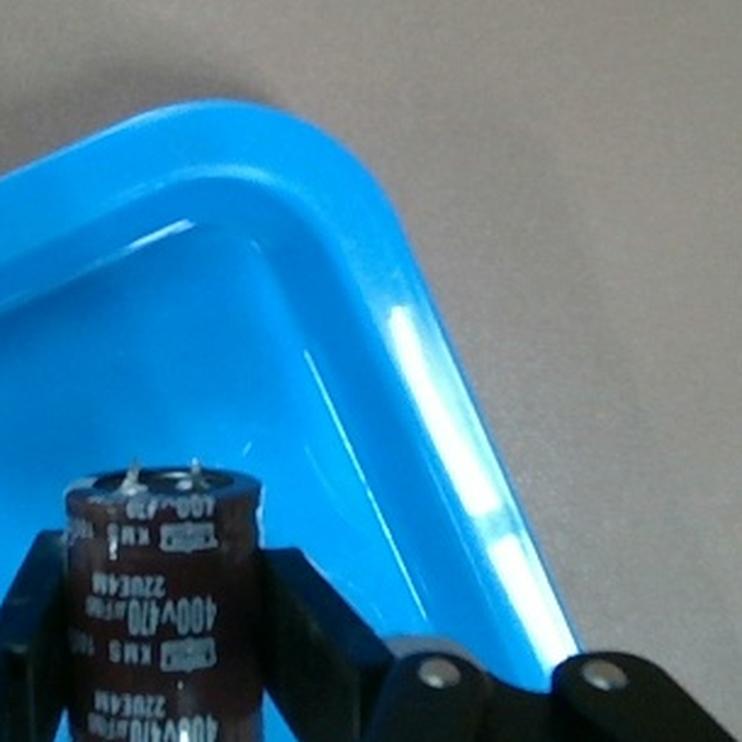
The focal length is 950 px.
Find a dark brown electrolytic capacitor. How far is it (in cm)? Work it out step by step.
Position in the image: (164, 541)
Edge pixels: (69, 648), (256, 648)
Span in pixels = 256 - 69 = 187 px
Physical span ≈ 2.7 cm
Distance = focal length × physical span / span in pixels = 950 × 2.7 / 187 = 13.7 cm
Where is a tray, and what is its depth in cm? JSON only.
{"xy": [190, 285], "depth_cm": 19.5}
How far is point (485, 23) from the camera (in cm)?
19.6
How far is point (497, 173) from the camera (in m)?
0.200
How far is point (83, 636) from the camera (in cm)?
13.3
